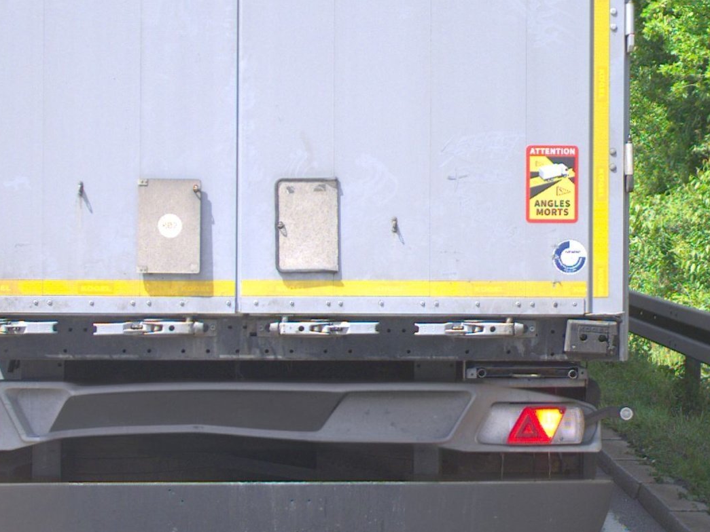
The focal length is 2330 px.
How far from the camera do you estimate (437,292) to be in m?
7.63

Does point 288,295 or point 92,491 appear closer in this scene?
point 288,295

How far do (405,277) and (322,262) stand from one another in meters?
0.28

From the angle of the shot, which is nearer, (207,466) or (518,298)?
(518,298)

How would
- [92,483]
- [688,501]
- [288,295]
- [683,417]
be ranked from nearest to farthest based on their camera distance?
1. [288,295]
2. [92,483]
3. [688,501]
4. [683,417]

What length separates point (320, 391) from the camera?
11.7m

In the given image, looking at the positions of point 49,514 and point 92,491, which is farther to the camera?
point 92,491

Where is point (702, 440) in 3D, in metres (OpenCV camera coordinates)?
(1.97, 0.99, 13.20)

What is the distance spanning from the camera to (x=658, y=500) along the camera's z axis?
442 inches

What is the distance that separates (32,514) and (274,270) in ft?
3.68

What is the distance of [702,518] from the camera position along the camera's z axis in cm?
1052

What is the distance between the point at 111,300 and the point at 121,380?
2.07 m

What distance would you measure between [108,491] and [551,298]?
1936 millimetres

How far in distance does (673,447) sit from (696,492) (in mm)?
1715

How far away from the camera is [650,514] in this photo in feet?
36.7

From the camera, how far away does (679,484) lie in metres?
11.5

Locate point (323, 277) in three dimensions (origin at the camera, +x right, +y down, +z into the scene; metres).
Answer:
(-0.10, 0.04, 7.74)

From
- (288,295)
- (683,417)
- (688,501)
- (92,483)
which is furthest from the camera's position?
(683,417)

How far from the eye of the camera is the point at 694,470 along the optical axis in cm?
1193

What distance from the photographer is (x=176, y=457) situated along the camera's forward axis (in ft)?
26.1

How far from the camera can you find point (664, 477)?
11.8 m

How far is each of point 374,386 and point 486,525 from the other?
3.41 metres

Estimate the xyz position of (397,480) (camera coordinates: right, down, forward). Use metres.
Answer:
(0.16, 0.80, 8.71)
